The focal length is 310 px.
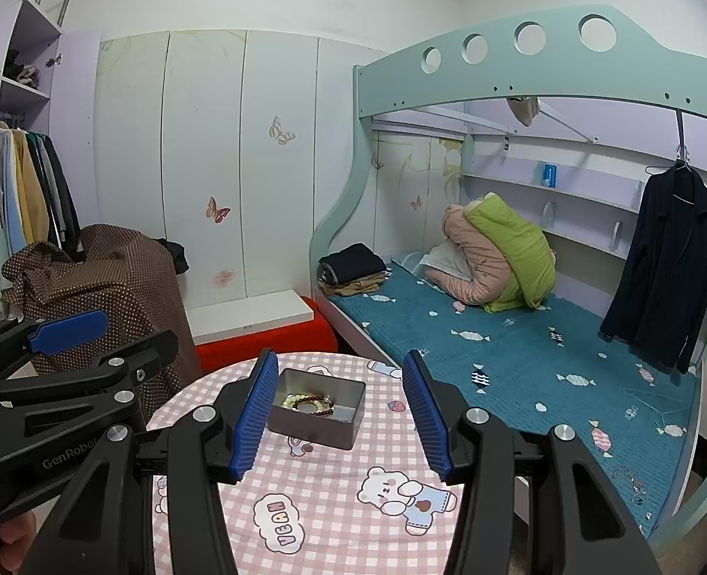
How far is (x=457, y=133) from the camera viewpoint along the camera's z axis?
1.870m

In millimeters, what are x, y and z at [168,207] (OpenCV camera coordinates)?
(-891, -382, 1263)

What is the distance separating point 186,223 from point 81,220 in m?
0.565

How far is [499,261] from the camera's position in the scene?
135.7 centimetres

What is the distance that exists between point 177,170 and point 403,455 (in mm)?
1462

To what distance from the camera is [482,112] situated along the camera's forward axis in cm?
175.1

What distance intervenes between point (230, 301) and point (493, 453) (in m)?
1.672

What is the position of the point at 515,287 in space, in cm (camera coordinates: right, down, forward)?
(79.6, 0.6, 136.3)

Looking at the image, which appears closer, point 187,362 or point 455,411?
point 455,411

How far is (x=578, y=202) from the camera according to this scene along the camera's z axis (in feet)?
4.370

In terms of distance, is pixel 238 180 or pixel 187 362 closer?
pixel 187 362

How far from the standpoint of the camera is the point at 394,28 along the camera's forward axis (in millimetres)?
1418

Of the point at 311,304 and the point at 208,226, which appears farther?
the point at 311,304

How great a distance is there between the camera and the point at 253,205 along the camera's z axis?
1472mm

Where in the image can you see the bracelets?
(317, 402)

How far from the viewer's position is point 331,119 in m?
1.487

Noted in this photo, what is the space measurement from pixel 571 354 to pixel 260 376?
1381 mm

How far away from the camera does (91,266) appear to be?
76.7 cm
